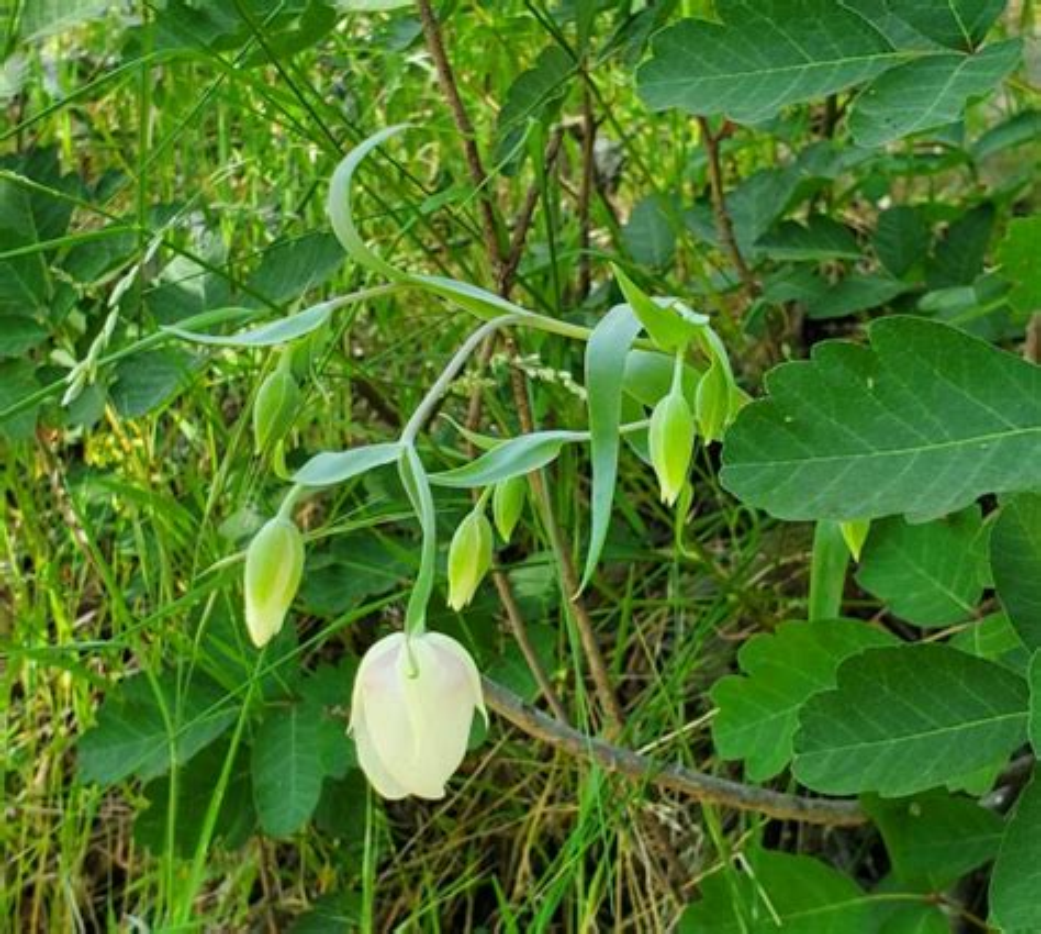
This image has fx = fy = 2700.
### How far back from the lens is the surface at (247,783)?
Close to 26.2 in.

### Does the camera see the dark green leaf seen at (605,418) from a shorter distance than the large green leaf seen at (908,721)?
yes

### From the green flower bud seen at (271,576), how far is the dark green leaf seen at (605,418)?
They're about 2.4 in apart.

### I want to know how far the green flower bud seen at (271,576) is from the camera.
Looks like 17.3 in.

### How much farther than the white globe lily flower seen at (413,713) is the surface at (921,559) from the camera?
Depth difference is 6.7 in.

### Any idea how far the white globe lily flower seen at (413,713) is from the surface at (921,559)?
About 7.9 in.

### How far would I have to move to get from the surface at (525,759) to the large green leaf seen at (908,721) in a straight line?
Looks like 7.9 in.

